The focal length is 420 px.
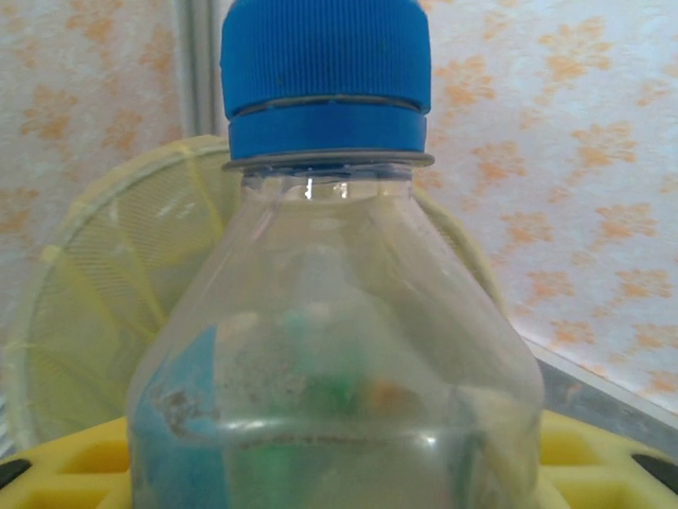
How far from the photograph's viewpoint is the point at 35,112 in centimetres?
34.2

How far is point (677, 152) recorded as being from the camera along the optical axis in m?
0.365

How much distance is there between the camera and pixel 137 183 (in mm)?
257

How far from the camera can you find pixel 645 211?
413 millimetres

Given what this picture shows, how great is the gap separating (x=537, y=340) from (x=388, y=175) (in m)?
0.613

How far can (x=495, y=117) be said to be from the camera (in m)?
0.412

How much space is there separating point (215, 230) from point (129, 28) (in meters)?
0.225

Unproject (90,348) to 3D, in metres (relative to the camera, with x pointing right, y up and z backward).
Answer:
(-0.141, -0.054, -0.239)

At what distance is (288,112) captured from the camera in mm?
74

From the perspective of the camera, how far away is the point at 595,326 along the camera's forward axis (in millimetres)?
543

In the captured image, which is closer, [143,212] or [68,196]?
[143,212]

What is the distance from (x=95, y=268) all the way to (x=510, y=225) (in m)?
0.431

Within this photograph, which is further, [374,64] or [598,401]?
[598,401]

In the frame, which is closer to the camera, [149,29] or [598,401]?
[149,29]

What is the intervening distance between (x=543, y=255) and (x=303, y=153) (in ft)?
1.634

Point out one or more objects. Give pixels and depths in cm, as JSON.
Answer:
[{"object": "blue cap", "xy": [327, 66], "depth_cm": 7.1}]

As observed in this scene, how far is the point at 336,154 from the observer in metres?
0.076

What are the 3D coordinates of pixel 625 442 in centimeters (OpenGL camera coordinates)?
(4.7, -3.0, -6.6)
